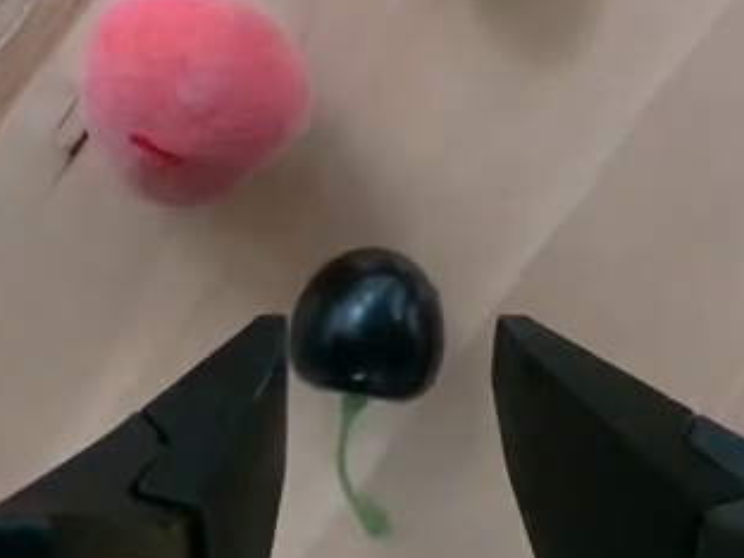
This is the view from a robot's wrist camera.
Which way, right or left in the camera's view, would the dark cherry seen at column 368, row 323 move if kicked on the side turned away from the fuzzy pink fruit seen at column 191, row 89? left
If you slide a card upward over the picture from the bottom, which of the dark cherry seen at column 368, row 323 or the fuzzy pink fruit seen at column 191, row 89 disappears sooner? the dark cherry
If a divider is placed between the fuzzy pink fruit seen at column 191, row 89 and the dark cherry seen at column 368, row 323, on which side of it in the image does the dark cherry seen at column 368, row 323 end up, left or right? right
